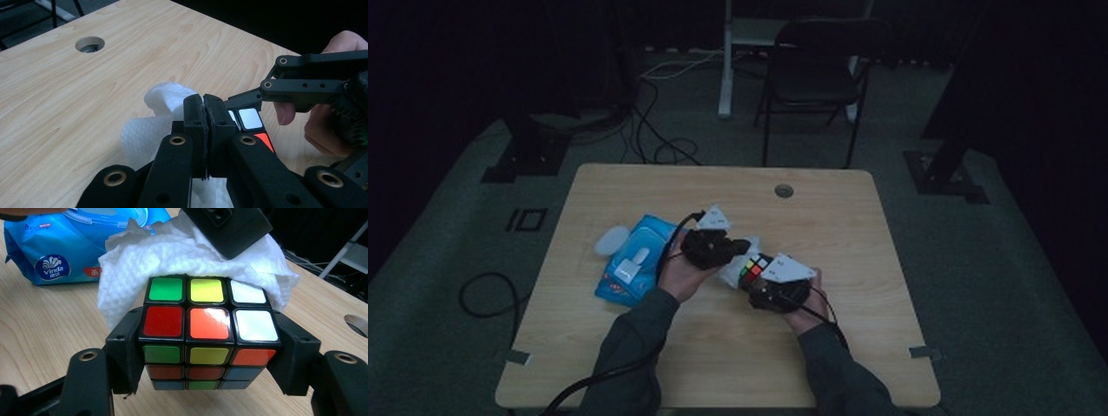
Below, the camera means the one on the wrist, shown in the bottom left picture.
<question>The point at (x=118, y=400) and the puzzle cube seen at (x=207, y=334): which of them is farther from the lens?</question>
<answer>The point at (x=118, y=400).</answer>
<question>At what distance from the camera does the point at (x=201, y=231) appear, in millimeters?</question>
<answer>81 mm, roughly.</answer>
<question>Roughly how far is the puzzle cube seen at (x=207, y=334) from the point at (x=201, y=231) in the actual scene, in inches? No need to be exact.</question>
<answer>roughly 2 in</answer>
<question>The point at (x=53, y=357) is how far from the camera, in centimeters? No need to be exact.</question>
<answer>I'd say 17 cm.</answer>
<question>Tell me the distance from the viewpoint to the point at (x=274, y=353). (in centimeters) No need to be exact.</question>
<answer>Roughly 7 cm from the viewpoint.</answer>
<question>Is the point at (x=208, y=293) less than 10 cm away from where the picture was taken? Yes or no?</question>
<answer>Yes</answer>
